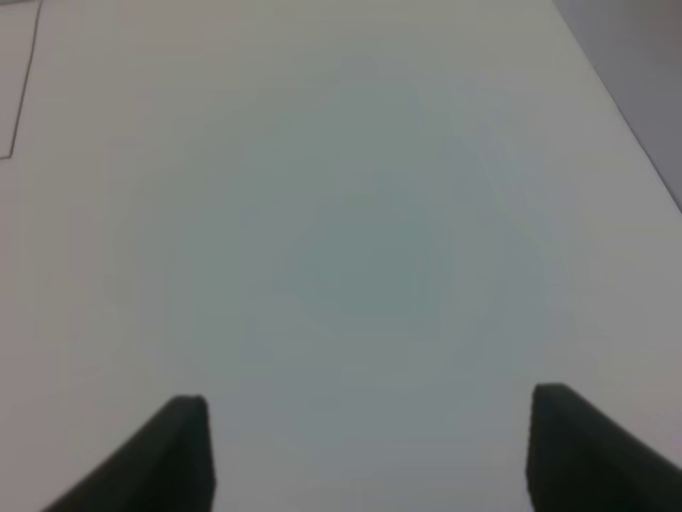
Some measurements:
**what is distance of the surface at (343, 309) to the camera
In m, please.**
0.403 m.

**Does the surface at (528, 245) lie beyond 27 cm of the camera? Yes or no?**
Yes.

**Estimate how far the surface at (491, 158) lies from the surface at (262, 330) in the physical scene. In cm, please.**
21.2 cm.

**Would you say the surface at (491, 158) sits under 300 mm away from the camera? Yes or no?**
No.

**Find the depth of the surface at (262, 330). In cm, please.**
39.8 cm.

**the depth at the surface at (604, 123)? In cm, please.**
48.7 cm.

